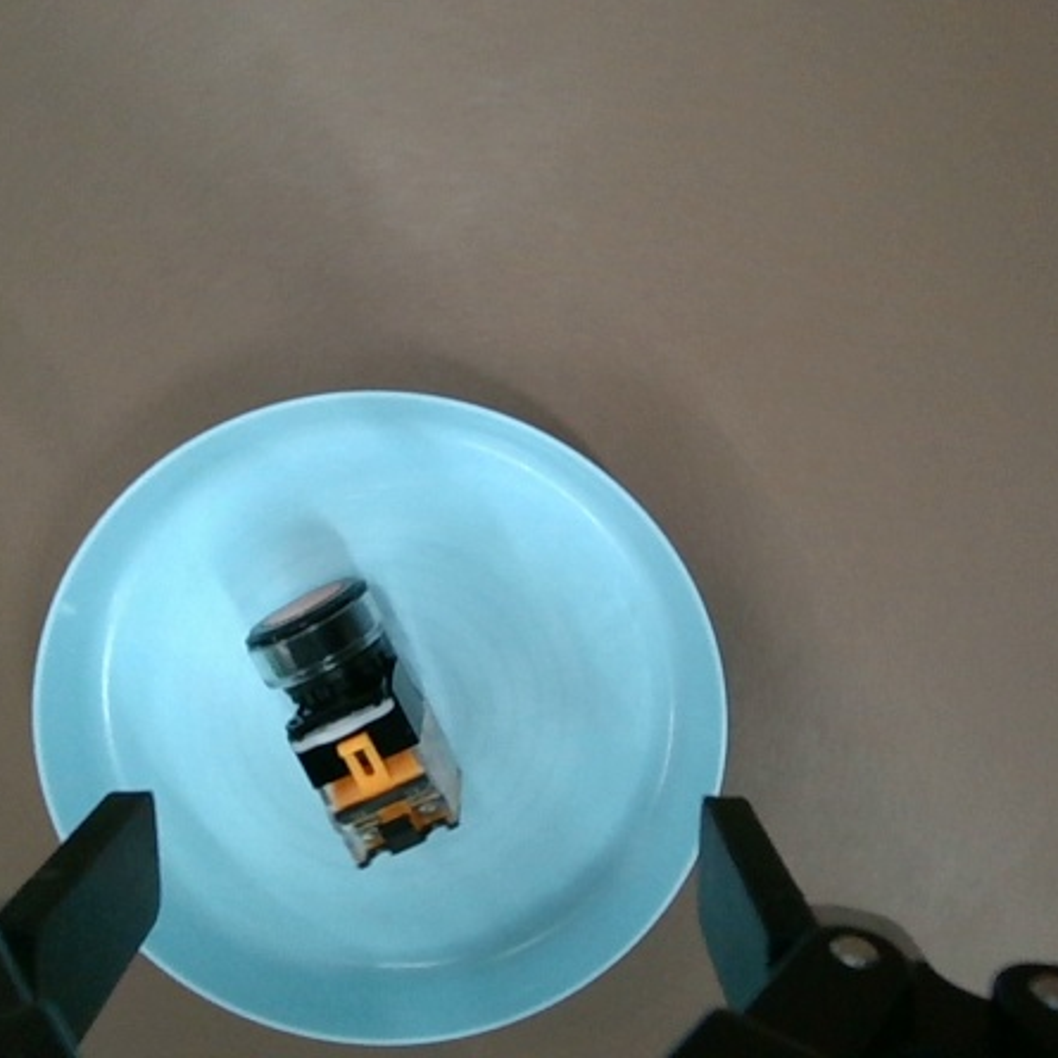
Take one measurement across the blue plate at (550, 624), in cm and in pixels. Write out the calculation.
Actual span ≈ 18.6 cm
Edge pixels: (188, 444), (579, 986)
Span in the image = sqrt((579 - 188)^2 + (986 - 444)^2) = 668 px
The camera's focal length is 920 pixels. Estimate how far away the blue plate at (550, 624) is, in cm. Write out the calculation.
Distance = focal length * actual span / span in the image = 920 * 18.6 / 668 = 25.6 cm
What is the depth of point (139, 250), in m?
0.248
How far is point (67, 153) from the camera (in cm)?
24.4
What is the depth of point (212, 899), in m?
0.268
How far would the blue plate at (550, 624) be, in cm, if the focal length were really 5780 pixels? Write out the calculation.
Distance = focal length * actual span / span in the image = 5780 * 18.6 / 668 = 160.9 cm
